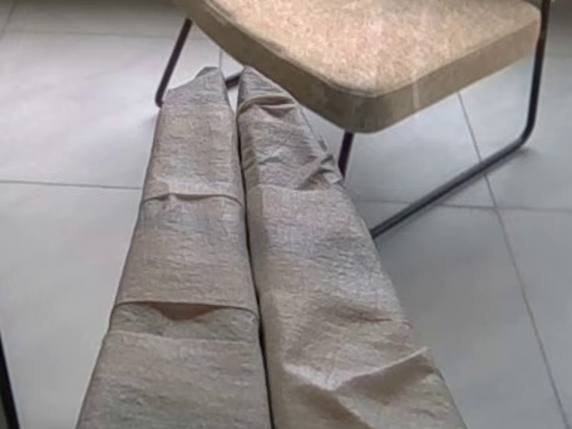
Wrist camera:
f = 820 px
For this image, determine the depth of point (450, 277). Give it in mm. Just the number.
1513
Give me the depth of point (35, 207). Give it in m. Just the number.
1.532
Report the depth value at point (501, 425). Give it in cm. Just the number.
133.8
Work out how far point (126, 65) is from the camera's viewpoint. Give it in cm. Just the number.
180.1
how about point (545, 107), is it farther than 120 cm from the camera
Yes
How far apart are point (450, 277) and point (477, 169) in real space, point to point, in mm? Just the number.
281
